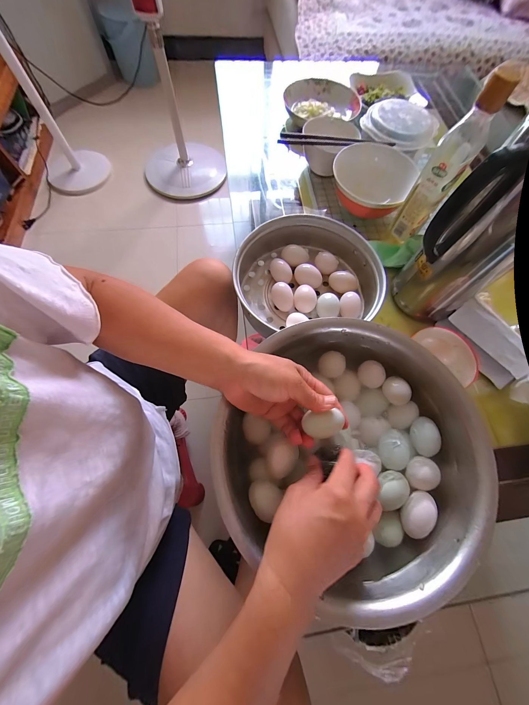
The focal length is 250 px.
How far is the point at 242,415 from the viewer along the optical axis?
33.3cm

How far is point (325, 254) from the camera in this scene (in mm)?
472

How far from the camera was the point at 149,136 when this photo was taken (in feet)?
4.25

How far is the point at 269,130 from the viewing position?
1033mm

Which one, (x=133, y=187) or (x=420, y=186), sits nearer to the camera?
(x=420, y=186)

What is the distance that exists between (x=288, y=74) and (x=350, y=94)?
11.38 inches

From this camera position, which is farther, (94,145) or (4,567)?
(94,145)

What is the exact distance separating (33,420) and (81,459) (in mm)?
57

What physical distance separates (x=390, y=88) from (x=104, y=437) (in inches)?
40.95

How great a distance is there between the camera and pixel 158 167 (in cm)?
123.9

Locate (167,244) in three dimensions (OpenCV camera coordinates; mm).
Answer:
(-440, -496, 1185)

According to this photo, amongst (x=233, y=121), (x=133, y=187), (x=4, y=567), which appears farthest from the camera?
(x=133, y=187)

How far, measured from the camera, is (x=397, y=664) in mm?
464

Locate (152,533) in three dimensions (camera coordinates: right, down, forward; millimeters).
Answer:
(-145, 236, 330)

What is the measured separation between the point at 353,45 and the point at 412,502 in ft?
4.89

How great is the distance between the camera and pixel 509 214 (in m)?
0.31

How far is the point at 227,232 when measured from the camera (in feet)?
3.80

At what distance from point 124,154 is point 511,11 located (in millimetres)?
1852

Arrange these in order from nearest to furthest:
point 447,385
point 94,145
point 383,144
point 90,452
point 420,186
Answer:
point 90,452 → point 447,385 → point 420,186 → point 383,144 → point 94,145

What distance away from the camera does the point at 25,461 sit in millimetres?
194

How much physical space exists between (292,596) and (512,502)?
403 millimetres

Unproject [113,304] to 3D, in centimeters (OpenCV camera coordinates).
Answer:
(-17.0, -5.3, 29.1)

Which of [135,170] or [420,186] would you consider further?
[135,170]
